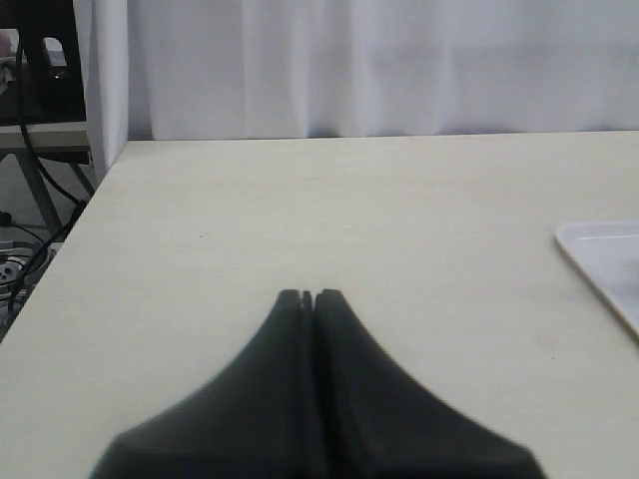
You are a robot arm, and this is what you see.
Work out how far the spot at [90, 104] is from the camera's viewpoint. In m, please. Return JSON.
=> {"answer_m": 0.634}
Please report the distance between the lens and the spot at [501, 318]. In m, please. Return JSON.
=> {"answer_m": 0.401}
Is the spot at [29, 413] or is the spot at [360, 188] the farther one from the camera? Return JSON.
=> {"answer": "spot at [360, 188]"}
